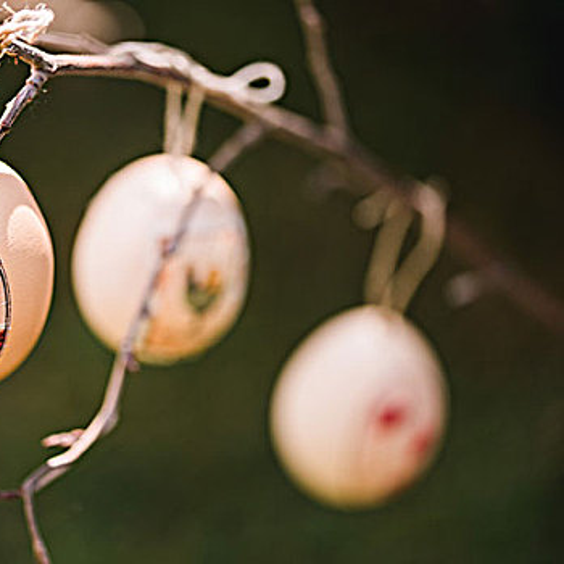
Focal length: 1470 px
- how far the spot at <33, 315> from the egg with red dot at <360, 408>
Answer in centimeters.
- Approx. 15.8 centimetres.
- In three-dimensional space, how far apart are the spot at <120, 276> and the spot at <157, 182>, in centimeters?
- Approx. 2.7 centimetres.
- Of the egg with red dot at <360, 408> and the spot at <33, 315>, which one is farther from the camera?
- The egg with red dot at <360, 408>.
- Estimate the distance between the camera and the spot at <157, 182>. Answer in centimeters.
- Approx. 39.9 centimetres.
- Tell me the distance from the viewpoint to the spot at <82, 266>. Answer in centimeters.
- Approx. 41.5 centimetres.
